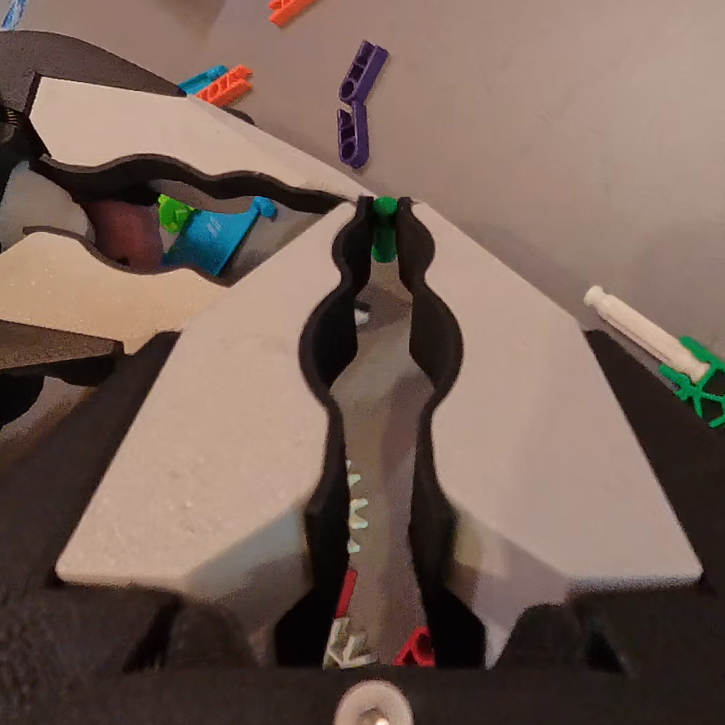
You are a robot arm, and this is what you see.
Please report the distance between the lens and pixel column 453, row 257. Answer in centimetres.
10.9 cm

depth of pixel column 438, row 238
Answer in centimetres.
11.3 cm

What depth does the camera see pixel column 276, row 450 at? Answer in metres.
0.079 m

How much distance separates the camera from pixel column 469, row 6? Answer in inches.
8.0 in

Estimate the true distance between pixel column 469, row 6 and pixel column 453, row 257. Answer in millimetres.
140 mm

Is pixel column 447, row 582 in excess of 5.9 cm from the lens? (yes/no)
yes

